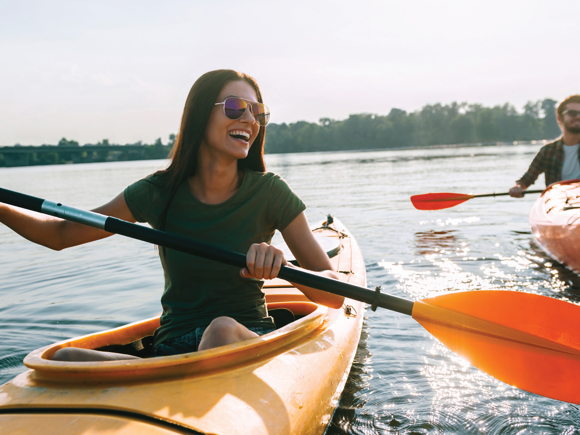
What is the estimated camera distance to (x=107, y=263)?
25.2 ft

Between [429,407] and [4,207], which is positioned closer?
[4,207]

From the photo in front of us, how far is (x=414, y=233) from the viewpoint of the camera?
881 cm

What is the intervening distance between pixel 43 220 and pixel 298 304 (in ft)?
5.40

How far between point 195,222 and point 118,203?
0.42 m

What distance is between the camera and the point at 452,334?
8.93 ft

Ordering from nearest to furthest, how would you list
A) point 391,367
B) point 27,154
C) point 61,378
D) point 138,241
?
point 61,378 → point 391,367 → point 138,241 → point 27,154

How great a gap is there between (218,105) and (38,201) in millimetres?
1038

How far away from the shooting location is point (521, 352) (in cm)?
268

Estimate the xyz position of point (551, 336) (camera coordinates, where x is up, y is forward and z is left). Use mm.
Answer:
(-643, 2670, -1418)

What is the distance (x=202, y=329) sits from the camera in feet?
7.48

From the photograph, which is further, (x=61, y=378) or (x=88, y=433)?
(x=61, y=378)

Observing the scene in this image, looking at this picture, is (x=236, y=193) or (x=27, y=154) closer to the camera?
(x=236, y=193)

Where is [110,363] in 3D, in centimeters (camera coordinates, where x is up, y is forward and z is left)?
(-56, 187, 69)

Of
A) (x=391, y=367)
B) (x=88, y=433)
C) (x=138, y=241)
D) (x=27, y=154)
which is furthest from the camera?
(x=27, y=154)

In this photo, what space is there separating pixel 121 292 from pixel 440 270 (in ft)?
13.2

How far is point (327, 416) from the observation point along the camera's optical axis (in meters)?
2.54

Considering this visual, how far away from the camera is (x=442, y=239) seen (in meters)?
8.10

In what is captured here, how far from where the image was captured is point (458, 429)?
2.78 meters

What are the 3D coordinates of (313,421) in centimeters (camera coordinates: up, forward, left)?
(-94, 225, -11)

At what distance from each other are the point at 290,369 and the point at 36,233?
1388 millimetres

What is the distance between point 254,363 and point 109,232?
0.98m

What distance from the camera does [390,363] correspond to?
375cm
